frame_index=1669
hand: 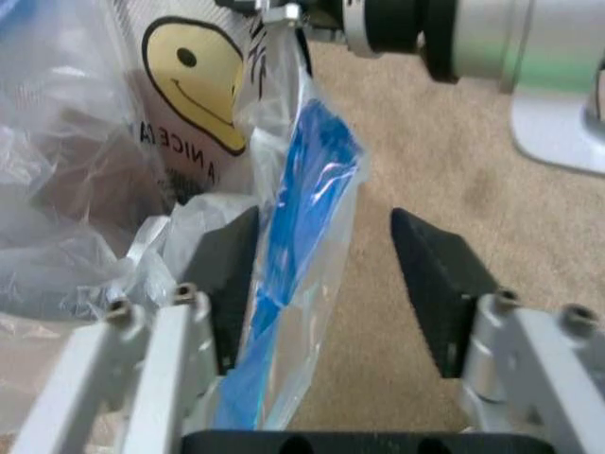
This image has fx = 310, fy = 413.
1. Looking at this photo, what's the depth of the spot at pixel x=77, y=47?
9.5 in.
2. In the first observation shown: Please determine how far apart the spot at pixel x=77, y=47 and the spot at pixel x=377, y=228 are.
18.8 in.
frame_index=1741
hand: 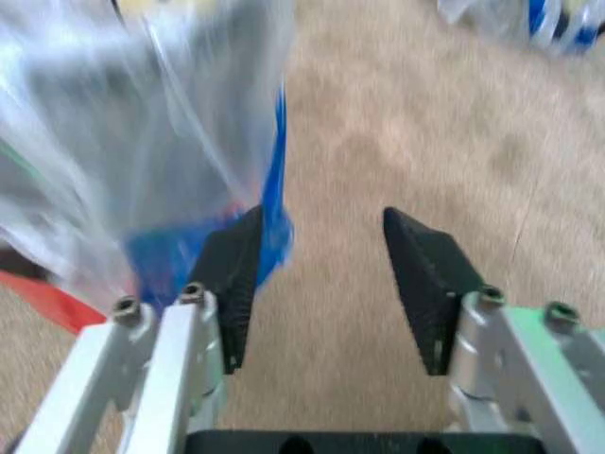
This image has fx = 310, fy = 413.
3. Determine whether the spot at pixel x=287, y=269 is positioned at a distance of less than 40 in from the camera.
Yes.
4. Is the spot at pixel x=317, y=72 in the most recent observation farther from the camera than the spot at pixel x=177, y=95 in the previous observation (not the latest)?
Yes.
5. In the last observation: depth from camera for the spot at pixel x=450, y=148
22.8 in.
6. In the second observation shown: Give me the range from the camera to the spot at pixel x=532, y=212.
20.8 in.
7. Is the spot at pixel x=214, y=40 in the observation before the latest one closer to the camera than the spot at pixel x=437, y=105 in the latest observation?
Yes.
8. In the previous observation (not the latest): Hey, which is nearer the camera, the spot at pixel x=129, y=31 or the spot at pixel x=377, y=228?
The spot at pixel x=129, y=31.
